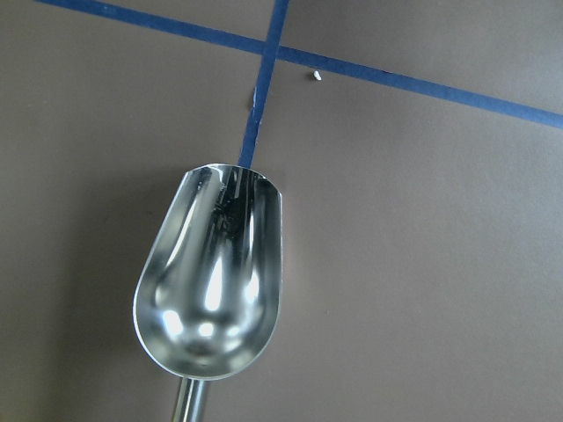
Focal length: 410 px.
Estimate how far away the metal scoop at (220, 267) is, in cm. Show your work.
True size ≈ 15.1 cm
Edges: (180, 375), (256, 172)
Size in the image = √((256 - 180)² + (375 - 172)²) = 217 px
Distance = focal length × true size / size in the image = 410 × 15.1 / 217 = 28.5 cm
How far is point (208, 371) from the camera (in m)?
0.276
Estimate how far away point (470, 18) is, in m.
0.308
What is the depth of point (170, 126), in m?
0.304
